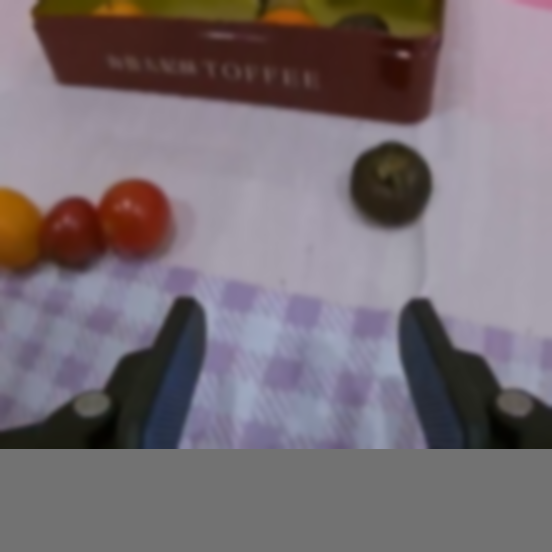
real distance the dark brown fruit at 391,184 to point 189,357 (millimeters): 113
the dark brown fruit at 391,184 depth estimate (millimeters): 187
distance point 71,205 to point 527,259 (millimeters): 190
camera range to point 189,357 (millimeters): 106
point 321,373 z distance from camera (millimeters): 167
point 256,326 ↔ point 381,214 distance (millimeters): 66
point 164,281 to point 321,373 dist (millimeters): 73
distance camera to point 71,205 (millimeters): 191
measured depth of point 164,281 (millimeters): 194
